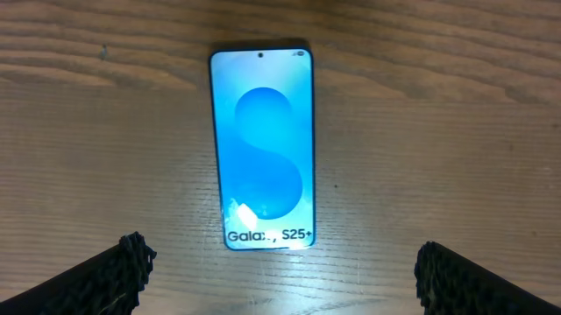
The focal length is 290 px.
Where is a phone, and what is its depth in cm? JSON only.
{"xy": [261, 73], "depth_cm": 20.4}
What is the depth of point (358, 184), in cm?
23.5
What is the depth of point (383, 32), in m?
0.210
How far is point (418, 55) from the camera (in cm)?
21.5
